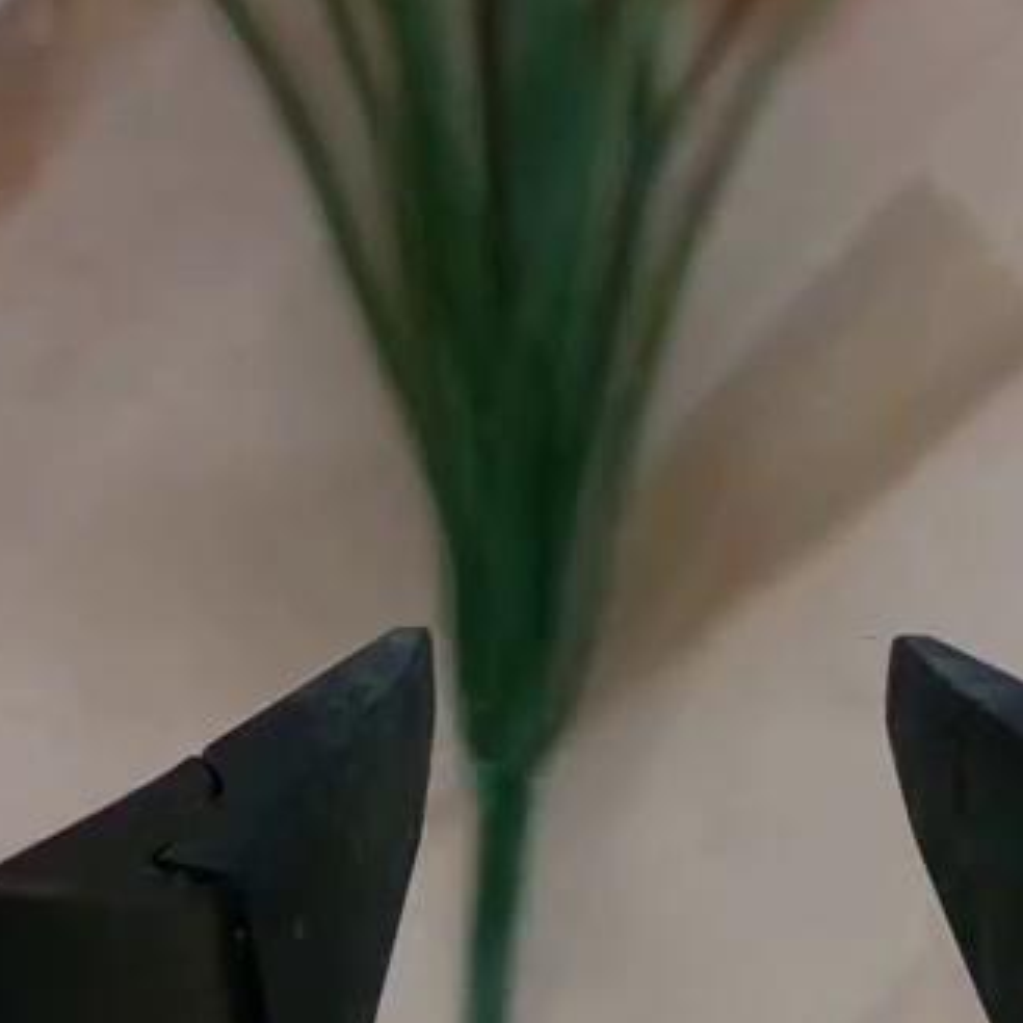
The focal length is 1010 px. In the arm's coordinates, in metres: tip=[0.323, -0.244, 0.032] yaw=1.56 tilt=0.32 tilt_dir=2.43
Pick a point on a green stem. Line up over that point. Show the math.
Green stem: pixel (494, 675)
Spot straight below the gripper: (613, 628)
Offset right in the picture ≈ -0.016 m
Offset up in the picture ≈ -0.004 m
Picture right, in the arm's axes = (cos(yaw), sin(yaw)) = (cos(1.56), sin(1.56)) = (0.011, 1.000)
Picture up, in the arm's axes = (-sin(yaw), cos(yaw)) = (-1.000, 0.011)
Move = offset right × picture right + offset up × picture up = -0.016 × (0.011, 1.000) + (-0.004) × (-1.000, 0.011) = (0.004, -0.016) m
Target = tip + move = (0.323, -0.244) + (0.004, -0.016) = (0.327, -0.260) m
Length of the move = √(0.004² + (-0.016)²) = 0.016 m
Already lined up (within 0.02 m)? 0.016 < 0.02, so yes
